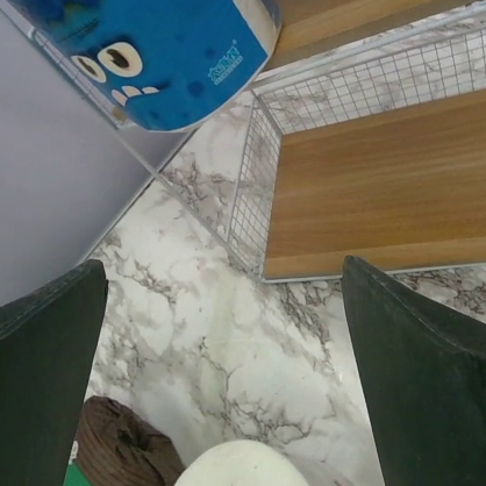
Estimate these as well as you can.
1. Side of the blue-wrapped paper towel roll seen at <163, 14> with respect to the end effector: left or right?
Left
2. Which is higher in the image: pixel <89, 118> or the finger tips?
Pixel <89, 118>
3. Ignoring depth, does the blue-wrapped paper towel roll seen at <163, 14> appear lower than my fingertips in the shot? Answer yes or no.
No
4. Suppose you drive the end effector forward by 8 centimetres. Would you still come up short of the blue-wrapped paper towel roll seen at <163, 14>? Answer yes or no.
Yes
